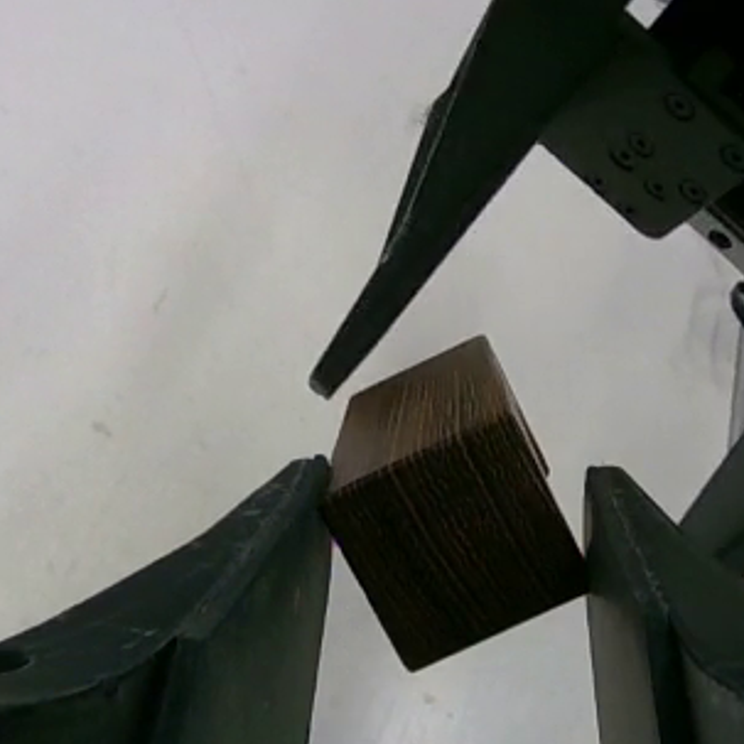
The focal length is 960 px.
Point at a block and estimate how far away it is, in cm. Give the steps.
Pixel: (450, 502)
Edge pixels: (343, 552), (543, 458)
Size in the image = √((543 − 343)² + (552 − 458)²) = 221 px
Actual size ≈ 3.4 cm
Depth = focal length × actual size / size in the image = 960 × 3.4 / 221 = 14.8 cm
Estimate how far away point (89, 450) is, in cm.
36.9
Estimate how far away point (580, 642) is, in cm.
40.3
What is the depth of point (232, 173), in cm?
47.0
